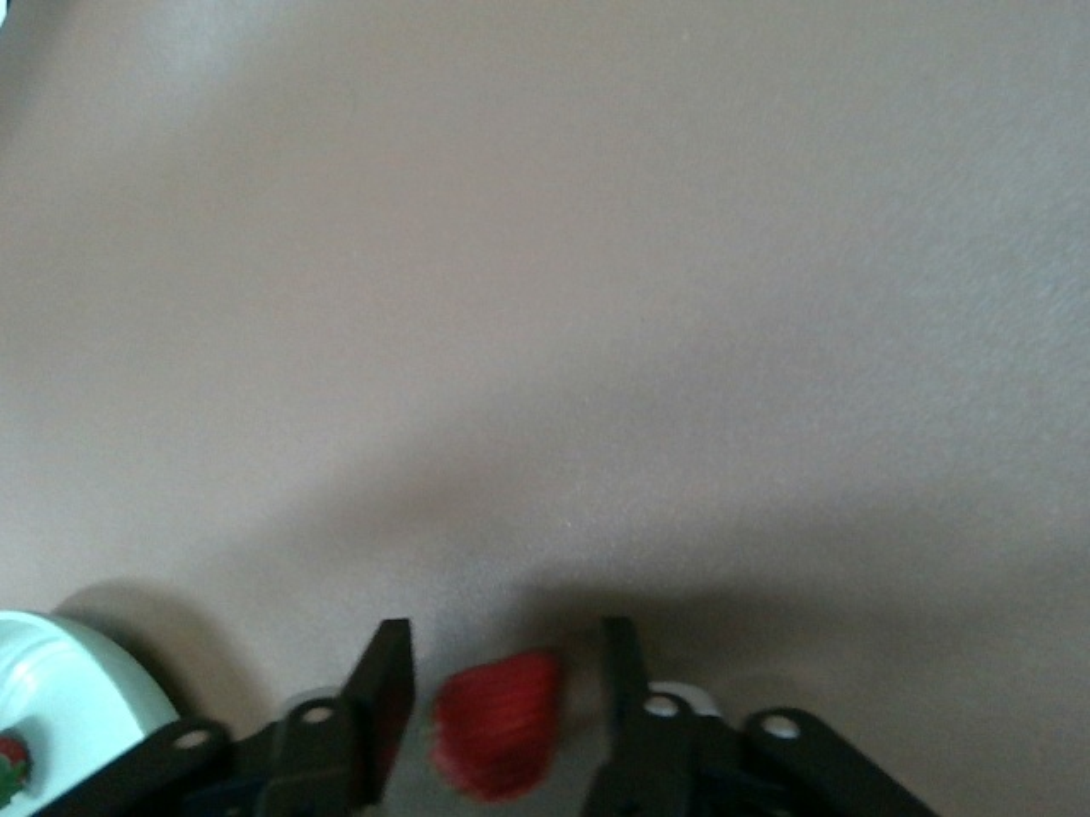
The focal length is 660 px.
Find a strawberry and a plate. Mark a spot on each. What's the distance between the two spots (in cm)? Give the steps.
Strawberry: pixel (498, 710), depth ≈ 13.6 cm
Plate: pixel (80, 702), depth ≈ 22.9 cm
Offset in the image plane ≈ 15.9 cm
Depth offset = 22.9 - 13.6 = 9.3 cm
Total distance = √(offset in the image plane² + depth offset²) = √(15.9² + 9.3²) = 18.4 cm
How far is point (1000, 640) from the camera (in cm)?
12.4
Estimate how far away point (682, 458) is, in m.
0.152
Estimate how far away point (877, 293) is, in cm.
13.7
